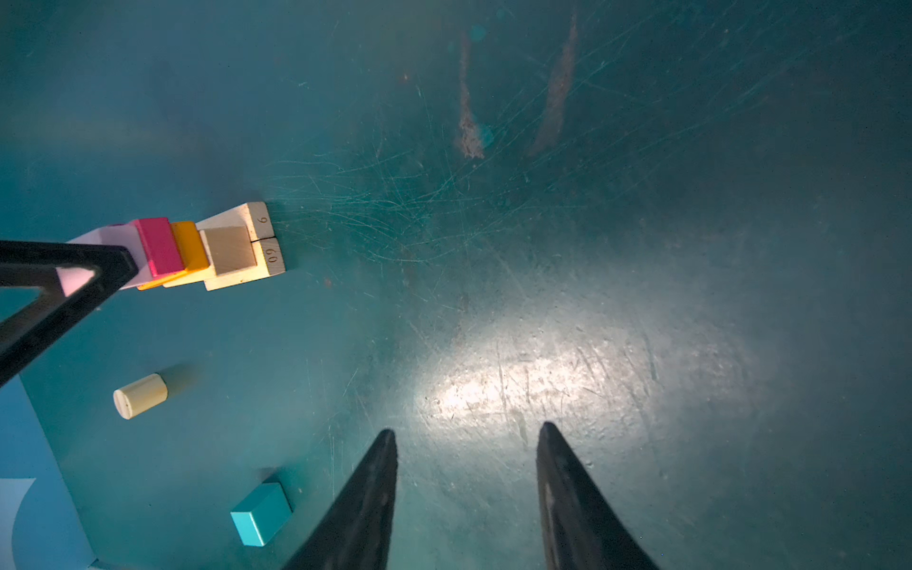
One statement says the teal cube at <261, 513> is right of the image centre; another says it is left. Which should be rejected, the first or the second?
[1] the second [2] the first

[2] the first

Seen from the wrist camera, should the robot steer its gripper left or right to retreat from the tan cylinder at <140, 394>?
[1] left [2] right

[2] right

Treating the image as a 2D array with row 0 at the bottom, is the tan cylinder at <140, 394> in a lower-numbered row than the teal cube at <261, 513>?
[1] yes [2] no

[2] no

